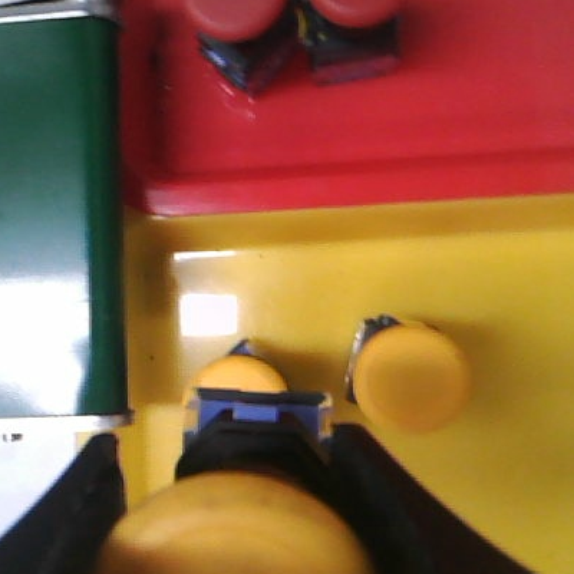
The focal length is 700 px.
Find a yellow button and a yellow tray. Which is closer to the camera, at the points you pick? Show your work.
Yellow button: pixel (412, 373), depth ≈ 23.6 cm
Yellow tray: pixel (558, 290), depth ≈ 30.2 cm
Comparison: 23.6 < 30.2
Answer: yellow button
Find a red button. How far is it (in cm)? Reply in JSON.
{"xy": [233, 0], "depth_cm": 24.7}
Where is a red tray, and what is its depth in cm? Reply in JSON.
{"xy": [538, 79], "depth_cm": 30.6}
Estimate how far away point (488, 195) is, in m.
0.28
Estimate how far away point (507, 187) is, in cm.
27.6
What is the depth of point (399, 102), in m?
0.31
